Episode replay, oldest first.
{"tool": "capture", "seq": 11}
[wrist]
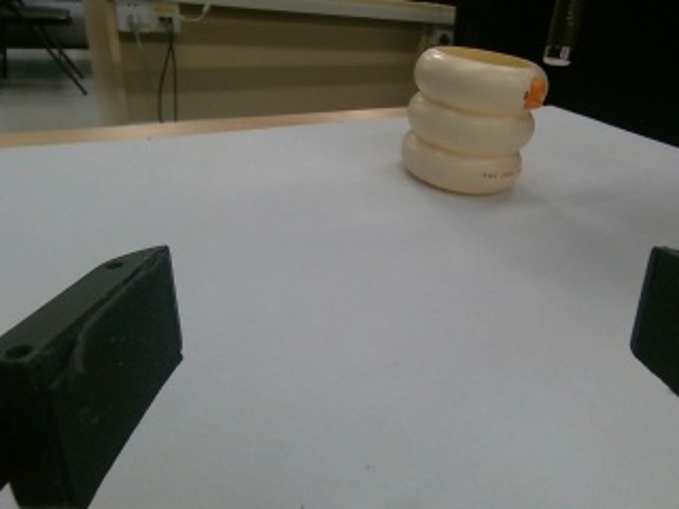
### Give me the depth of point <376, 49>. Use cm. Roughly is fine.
167 centimetres.

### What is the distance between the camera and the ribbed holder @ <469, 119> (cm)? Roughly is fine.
34 centimetres.

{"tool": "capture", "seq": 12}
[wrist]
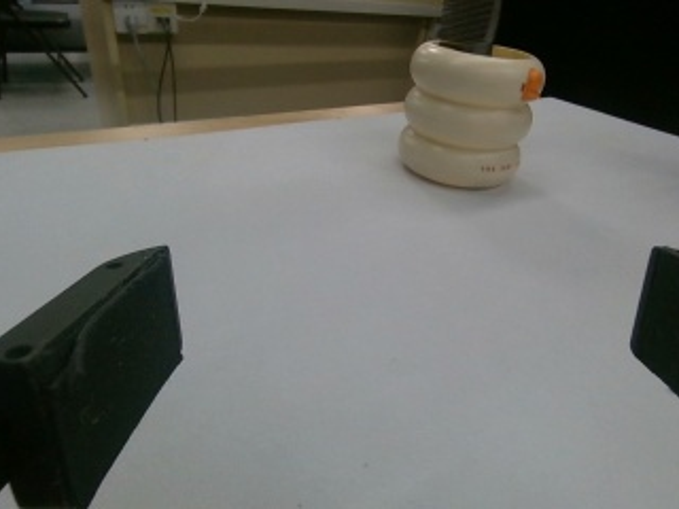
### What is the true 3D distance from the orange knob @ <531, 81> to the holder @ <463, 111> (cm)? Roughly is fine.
5 centimetres.

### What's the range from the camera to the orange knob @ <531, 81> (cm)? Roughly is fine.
32 centimetres.

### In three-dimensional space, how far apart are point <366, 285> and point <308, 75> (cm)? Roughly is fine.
153 centimetres.

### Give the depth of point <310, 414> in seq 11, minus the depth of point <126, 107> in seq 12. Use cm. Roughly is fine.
-128 centimetres.

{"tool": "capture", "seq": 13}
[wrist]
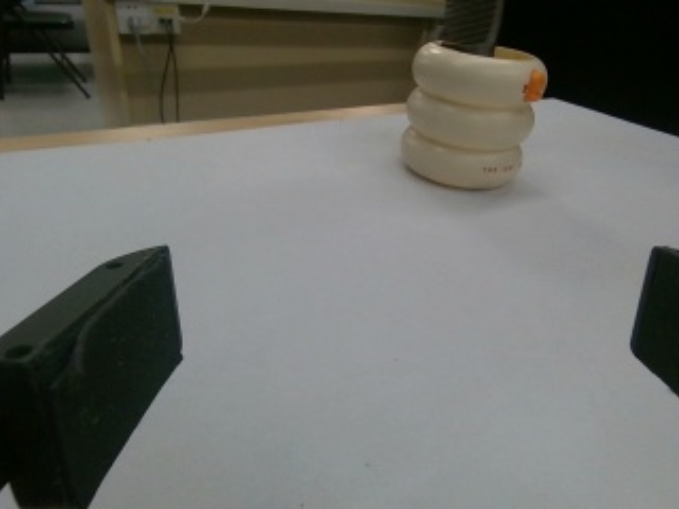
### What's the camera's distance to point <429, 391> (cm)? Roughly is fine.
19 centimetres.

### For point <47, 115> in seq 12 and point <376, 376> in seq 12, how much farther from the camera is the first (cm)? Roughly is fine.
230 centimetres.

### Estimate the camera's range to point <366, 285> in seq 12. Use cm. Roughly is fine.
25 centimetres.

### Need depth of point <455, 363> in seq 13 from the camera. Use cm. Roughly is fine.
20 centimetres.

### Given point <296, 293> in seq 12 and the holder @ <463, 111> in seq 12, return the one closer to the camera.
Point <296, 293> in seq 12.

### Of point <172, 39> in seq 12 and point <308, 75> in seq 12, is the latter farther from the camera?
Yes.

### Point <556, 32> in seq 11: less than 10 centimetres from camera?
No.

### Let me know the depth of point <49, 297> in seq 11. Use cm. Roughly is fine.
21 centimetres.

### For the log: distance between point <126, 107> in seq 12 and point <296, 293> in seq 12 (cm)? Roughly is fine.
146 centimetres.

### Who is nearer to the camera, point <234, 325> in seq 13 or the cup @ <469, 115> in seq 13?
Point <234, 325> in seq 13.

